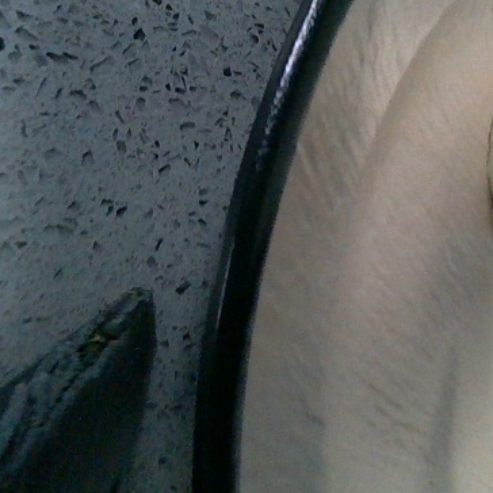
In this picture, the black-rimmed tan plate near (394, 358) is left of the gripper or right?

Right

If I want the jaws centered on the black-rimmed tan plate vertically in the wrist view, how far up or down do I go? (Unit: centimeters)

3.0 centimetres down

